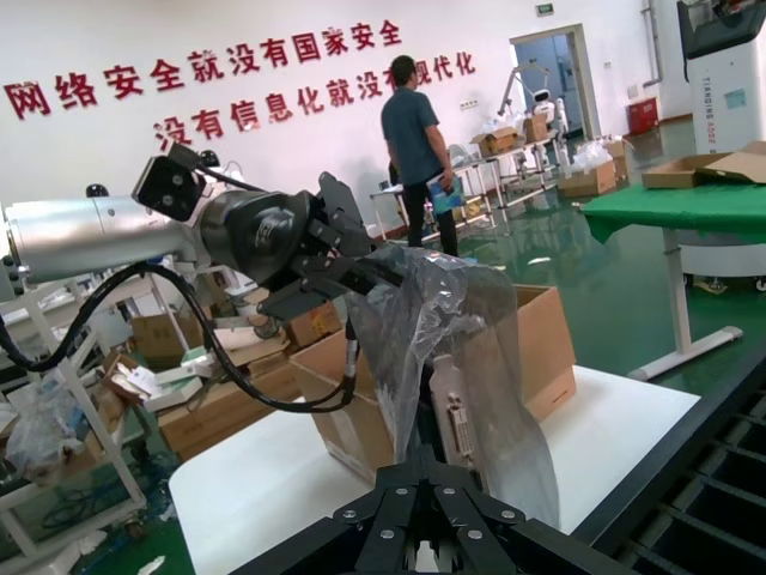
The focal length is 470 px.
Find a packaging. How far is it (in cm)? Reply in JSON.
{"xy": [320, 322], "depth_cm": 216.8}
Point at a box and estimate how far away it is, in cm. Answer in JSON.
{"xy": [594, 182], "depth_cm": 455.4}
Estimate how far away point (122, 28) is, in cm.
421.2
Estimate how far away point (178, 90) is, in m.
4.50
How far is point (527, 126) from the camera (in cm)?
479.7
